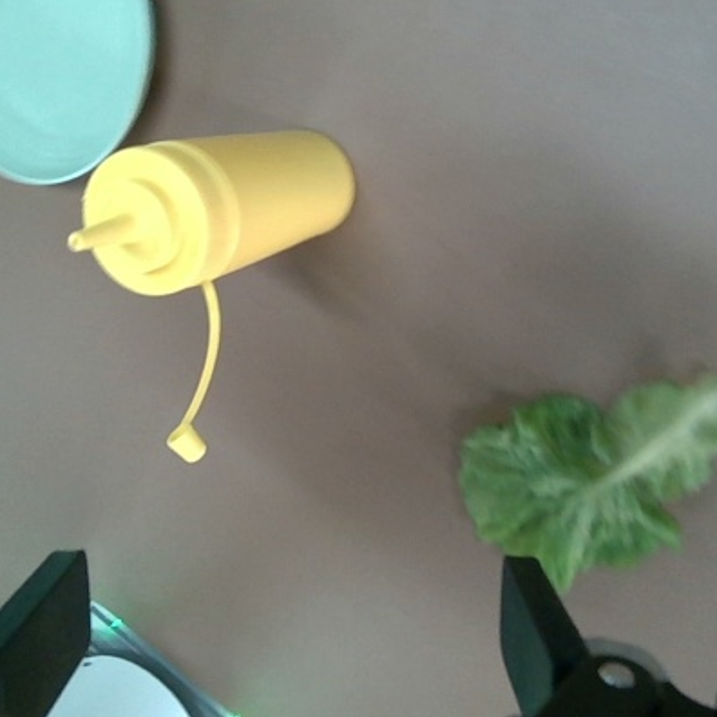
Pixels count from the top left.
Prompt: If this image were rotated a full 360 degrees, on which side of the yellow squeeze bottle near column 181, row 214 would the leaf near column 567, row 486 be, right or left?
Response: right

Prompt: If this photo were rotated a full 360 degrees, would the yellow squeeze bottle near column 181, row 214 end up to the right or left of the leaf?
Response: left

